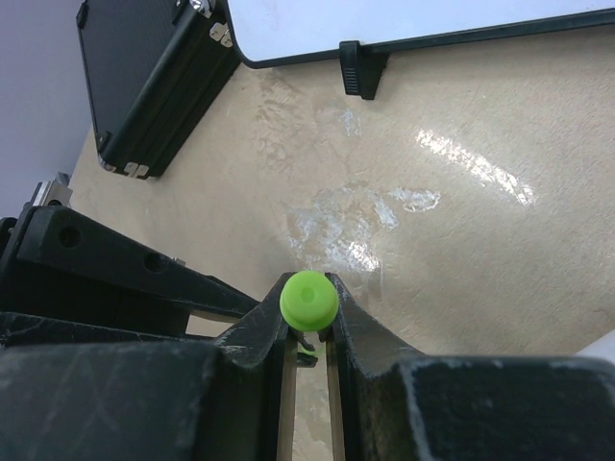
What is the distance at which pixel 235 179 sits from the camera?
1.081ft

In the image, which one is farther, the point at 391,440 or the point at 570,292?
the point at 570,292

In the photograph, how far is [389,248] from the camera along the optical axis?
0.727 ft

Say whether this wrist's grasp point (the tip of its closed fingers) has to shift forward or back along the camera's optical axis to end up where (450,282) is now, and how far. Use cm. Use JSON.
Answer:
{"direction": "forward", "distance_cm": 4.6}

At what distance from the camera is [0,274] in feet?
0.420

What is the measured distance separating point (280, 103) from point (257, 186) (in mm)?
70

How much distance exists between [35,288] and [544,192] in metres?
0.213

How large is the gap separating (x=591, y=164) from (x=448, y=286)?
3.30 inches

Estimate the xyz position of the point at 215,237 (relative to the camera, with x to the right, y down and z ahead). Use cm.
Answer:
(-8.9, 0.1, 33.8)

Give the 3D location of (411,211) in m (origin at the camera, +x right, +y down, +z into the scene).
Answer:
(0.055, -0.014, 0.216)

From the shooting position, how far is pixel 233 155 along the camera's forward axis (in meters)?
0.338

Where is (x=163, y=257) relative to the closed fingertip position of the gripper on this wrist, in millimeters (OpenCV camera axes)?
(-62, -9, 8)

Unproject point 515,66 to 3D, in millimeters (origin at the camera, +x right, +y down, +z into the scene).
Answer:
(101, -86, 188)

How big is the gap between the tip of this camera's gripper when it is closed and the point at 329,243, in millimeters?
104

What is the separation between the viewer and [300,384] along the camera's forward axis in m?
0.252

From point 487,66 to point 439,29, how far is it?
0.112 feet

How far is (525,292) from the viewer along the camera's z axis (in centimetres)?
17.2

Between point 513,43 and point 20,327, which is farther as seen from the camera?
point 513,43

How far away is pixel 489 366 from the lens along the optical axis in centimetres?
3.3

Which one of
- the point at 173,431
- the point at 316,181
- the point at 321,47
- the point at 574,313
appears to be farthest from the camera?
the point at 316,181

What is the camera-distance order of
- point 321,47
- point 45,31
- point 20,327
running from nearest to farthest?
point 20,327 → point 321,47 → point 45,31

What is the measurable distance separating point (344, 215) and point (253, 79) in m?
0.169

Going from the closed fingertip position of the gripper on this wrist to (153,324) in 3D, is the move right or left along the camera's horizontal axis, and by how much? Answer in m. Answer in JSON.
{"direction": "left", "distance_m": 0.073}

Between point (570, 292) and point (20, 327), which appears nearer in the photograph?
point (20, 327)

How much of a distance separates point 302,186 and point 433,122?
10.3 cm

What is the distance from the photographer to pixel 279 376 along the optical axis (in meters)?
0.076

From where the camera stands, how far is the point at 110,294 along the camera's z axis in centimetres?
15.5
